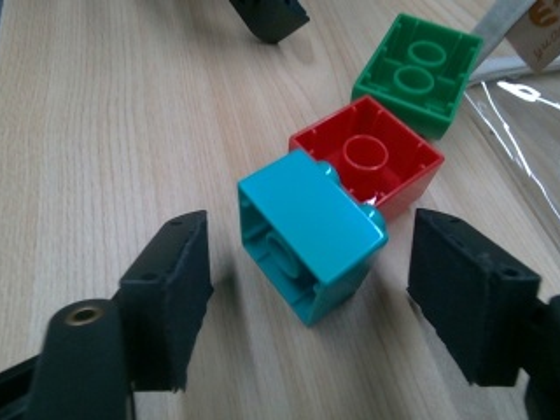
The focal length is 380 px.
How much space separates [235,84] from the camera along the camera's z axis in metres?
0.151

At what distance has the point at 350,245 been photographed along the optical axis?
8.0cm

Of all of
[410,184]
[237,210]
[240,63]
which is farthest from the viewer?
[240,63]

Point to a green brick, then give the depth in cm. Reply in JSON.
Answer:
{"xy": [419, 72], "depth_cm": 12.5}

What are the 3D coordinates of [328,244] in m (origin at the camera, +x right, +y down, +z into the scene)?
(0.010, 0.007, 0.080)

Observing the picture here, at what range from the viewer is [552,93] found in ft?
0.512

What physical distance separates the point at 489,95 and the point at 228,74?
0.348ft

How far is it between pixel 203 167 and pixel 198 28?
3.12 inches

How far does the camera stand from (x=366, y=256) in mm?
80

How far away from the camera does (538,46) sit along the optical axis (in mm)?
124

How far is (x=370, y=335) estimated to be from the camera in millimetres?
101

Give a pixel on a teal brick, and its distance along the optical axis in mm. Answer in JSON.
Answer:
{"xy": [312, 237], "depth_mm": 81}

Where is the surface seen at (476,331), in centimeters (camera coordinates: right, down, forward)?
(3.5, 2.2, 6.8)

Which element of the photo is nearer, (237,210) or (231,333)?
(231,333)

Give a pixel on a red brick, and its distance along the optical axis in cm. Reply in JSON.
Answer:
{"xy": [368, 161], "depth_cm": 11.1}

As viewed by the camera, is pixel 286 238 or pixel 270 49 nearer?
pixel 286 238

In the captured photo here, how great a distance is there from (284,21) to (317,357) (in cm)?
12.6

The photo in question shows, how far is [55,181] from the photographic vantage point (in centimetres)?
12.3

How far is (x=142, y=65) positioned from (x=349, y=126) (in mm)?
93

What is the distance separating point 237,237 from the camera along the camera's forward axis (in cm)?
11.5
